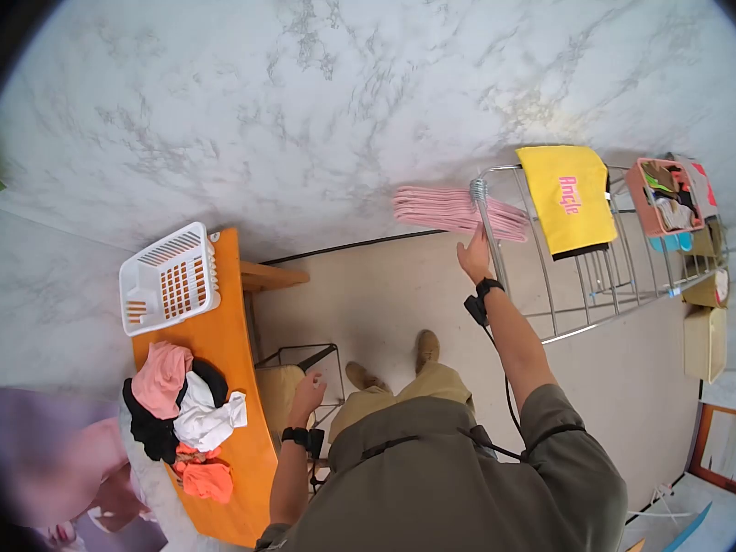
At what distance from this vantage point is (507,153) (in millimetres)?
705

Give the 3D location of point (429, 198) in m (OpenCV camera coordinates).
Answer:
(0.170, -0.215, 0.755)

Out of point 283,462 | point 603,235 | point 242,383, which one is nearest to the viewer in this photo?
point 283,462

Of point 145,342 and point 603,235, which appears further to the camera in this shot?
point 145,342

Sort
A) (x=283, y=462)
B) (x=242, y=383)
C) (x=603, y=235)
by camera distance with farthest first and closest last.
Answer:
(x=242, y=383)
(x=603, y=235)
(x=283, y=462)

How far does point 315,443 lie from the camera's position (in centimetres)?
50.7

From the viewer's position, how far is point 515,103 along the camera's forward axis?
0.49m

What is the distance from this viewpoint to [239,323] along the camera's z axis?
733 mm

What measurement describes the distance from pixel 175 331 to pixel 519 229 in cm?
111.2

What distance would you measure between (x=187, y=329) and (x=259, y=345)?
600 millimetres

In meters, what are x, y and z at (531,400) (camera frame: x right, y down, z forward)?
(0.189, 0.145, 0.266)

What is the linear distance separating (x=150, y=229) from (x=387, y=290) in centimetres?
110.1

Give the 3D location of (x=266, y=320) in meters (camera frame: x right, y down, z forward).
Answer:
(-0.536, 0.228, 1.411)

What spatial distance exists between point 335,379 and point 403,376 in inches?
13.62

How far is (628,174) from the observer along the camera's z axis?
0.55m

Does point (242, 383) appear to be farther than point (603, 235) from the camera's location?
Yes

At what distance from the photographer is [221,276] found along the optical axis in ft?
2.49

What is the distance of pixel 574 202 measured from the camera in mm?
560

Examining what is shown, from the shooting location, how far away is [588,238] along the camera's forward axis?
555mm

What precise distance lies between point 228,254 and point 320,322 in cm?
75.0

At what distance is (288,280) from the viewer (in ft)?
4.51

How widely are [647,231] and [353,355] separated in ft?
4.58

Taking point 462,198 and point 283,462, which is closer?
point 283,462
